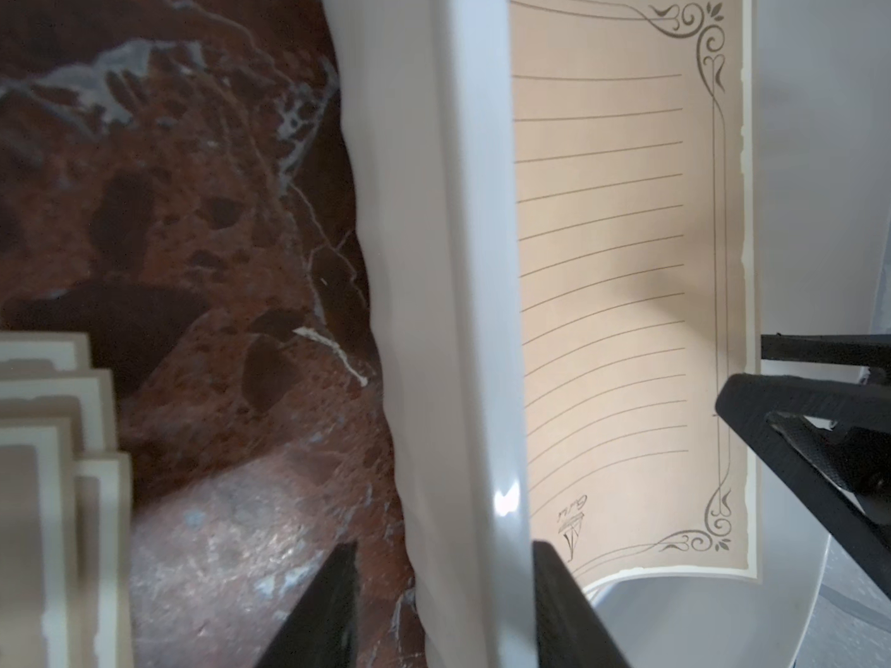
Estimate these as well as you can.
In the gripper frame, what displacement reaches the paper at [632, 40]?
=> 72 millimeters to the right / 105 millimeters up / 126 millimeters forward.
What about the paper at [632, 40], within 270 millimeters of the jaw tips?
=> Yes.
